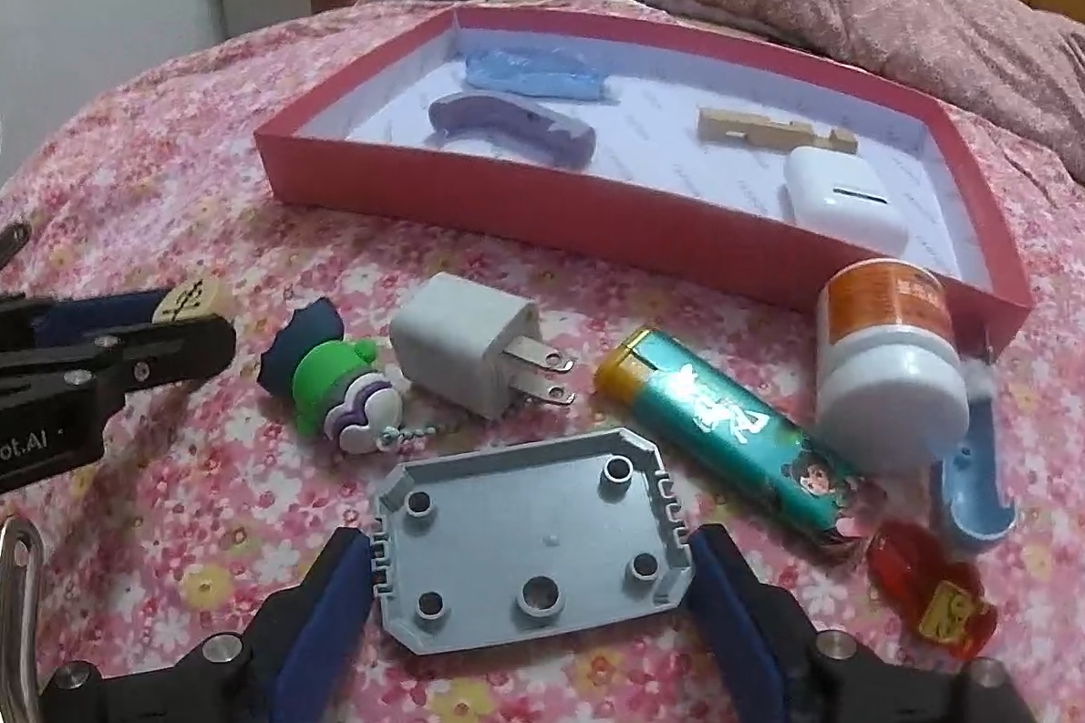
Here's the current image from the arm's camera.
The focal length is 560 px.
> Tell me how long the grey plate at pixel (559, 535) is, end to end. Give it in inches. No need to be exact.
3 in.
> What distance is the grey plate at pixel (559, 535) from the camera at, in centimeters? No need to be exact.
12 cm.
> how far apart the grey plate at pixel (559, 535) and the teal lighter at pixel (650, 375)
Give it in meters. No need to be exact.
0.05 m.
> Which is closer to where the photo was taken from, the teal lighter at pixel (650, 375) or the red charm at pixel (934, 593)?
The red charm.
